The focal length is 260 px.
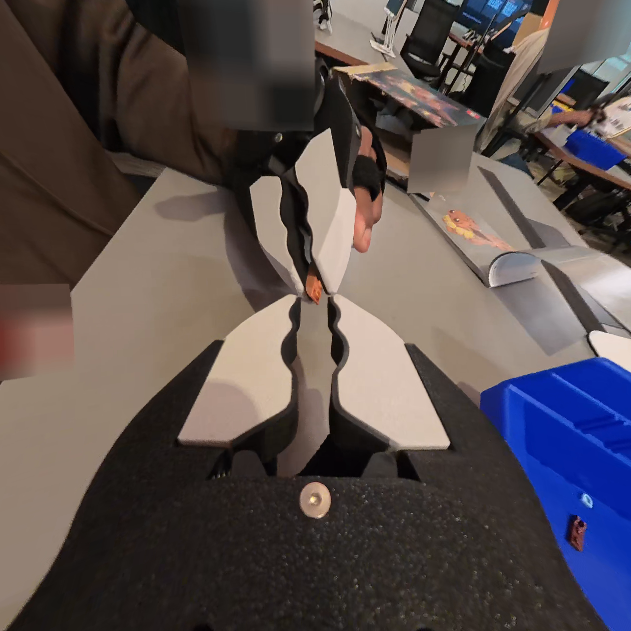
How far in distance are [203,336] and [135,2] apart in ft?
0.57

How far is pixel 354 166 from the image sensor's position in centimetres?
16.1

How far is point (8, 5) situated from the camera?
0.677 ft

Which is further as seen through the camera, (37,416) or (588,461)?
(588,461)

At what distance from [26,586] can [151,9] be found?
260 mm

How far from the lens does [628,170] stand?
3.44 m

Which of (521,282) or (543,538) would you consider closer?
(543,538)

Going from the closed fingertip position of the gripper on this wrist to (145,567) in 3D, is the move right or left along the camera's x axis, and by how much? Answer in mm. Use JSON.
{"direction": "left", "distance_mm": 26}

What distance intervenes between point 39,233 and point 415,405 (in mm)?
291

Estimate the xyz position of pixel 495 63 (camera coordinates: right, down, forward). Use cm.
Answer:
(112.2, -157.0, 164.8)

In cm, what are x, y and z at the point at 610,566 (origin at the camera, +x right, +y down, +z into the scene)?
(21.1, 18.0, 19.0)

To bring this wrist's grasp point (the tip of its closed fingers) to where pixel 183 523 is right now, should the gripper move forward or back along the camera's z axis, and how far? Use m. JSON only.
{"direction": "back", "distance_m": 0.098}

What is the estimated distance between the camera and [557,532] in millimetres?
192

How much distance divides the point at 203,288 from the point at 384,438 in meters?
0.20

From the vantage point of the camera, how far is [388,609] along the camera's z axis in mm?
38

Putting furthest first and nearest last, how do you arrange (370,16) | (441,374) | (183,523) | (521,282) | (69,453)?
(370,16), (521,282), (69,453), (441,374), (183,523)

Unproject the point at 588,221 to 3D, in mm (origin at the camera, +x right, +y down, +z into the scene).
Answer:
(3427, -1182, 3324)

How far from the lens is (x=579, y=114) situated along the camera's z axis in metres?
1.94

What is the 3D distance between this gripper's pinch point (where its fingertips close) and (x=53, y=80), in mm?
300

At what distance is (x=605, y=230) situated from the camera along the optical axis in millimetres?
3131

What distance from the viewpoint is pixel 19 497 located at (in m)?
0.13

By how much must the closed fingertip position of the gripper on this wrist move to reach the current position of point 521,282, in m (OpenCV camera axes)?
(0.302, -0.040, 0.243)

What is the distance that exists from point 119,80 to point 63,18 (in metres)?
0.05

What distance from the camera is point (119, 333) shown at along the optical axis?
0.18m

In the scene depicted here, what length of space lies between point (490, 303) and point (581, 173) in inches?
94.93

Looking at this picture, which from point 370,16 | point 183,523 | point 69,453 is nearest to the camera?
point 183,523
